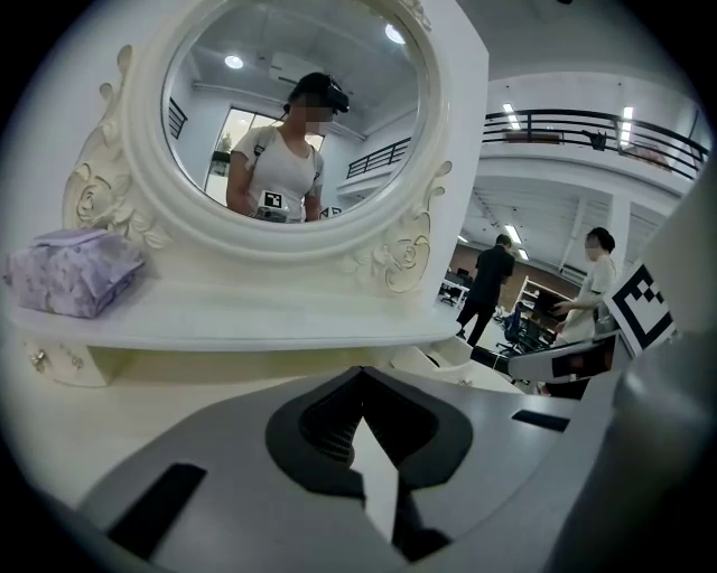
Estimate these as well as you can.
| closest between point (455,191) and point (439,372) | Point (439,372) |
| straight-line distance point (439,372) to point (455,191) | 42cm |
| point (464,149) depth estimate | 33cm |
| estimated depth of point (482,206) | 287cm |
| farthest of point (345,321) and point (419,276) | Point (419,276) |
